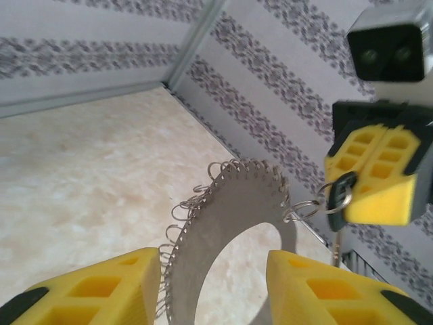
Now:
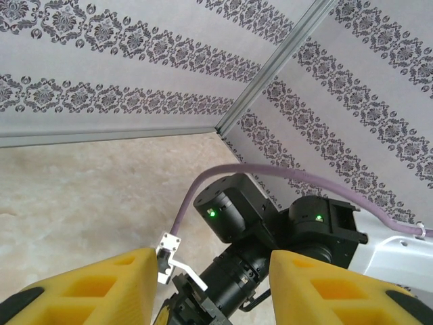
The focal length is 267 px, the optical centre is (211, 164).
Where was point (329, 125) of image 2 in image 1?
[287, 64]
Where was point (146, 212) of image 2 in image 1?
[88, 196]
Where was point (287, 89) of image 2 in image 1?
[237, 26]
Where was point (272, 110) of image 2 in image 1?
[224, 54]
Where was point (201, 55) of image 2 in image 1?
out of view
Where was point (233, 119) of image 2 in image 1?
[181, 69]
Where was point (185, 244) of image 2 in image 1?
[142, 225]
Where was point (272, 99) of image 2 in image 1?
[221, 40]
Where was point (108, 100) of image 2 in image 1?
[6, 60]
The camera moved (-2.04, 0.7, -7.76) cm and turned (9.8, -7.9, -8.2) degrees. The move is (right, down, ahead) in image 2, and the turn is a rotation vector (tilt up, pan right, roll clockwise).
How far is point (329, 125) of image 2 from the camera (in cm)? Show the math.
Match in image 1: (287, 64)
Lens distortion: small
With the camera's turn undone = (287, 64) rotated by (-9.8, 7.9, 8.2) degrees = (335, 124)
Parallax in x = 335 - 329 = 6 px, too small to triangulate
Depth ≈ 73.6 cm
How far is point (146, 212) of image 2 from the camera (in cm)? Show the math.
Match in image 1: (88, 196)
Lens distortion: small
With the camera's turn undone = (88, 196) rotated by (-9.8, 7.9, 8.2) degrees = (121, 225)
Parallax in x = 121 - 146 = -25 px
Pixels from centre = 121 - 211 = -90 px
Depth = (focal length * move right - pixels from centre * move ahead) / parallax = (267 * (-2.04) - (-90) * (-7.76)) / (-25) = (-544.68 - 698.4) / (-25) = -1243.08 / (-25) = 49.7 cm
